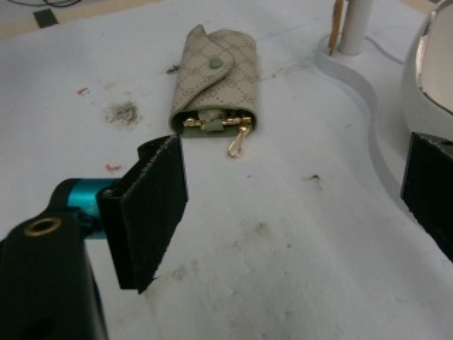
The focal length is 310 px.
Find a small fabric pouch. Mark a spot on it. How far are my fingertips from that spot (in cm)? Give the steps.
Where the fingertips would meet: at (294, 187), depth ≈ 11.2 cm
Small fabric pouch: at (213, 112), depth ≈ 21.5 cm
Forward = object depth - fingertip depth = 21.5 - 11.2 = 10.3 cm
Right of the fingertips ≈ -4.9 cm
Down from the fingertips ≈ -4.6 cm
Total distance = sqrt(forward^2 + right^2 + down^2) = sqrt(10.3^2 + (-4.9)^2 + (-4.6)^2) = 12.3 cm
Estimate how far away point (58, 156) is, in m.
0.22
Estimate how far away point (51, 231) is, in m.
0.06
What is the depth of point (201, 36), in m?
0.26
